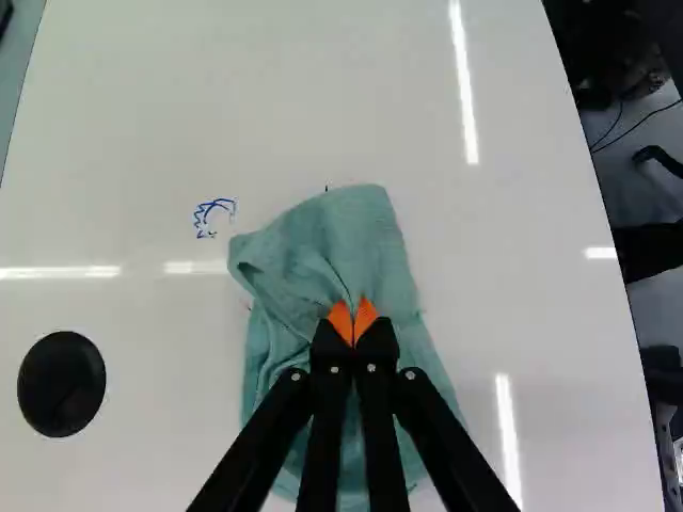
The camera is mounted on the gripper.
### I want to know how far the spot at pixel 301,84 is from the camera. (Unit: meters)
0.259 meters

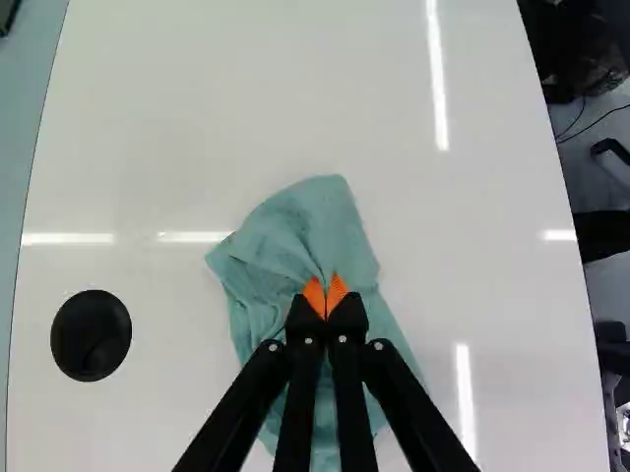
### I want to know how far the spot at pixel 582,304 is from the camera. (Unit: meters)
0.230 meters

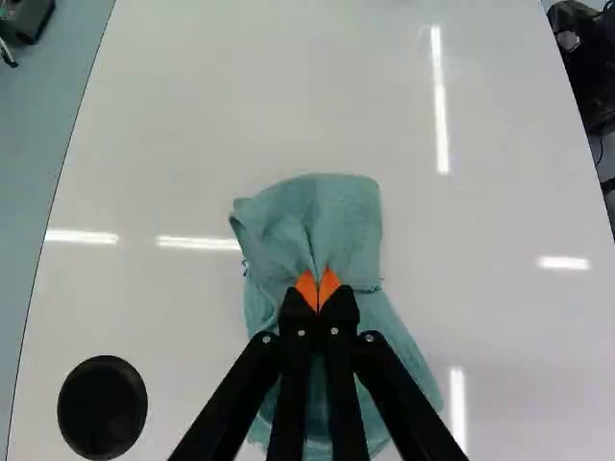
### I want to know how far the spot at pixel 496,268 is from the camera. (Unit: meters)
0.223 meters

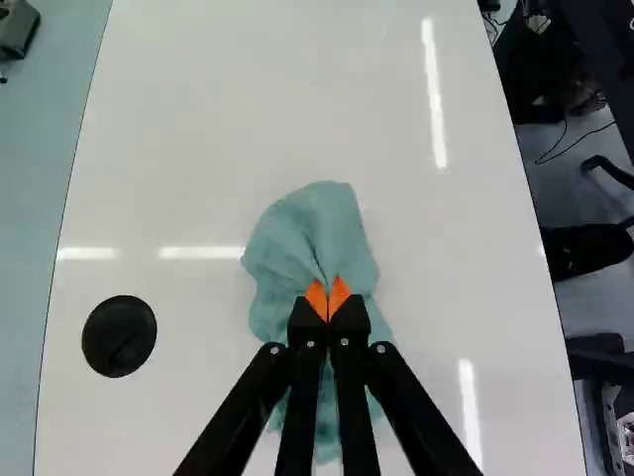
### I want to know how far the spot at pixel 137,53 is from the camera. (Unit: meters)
0.347 meters

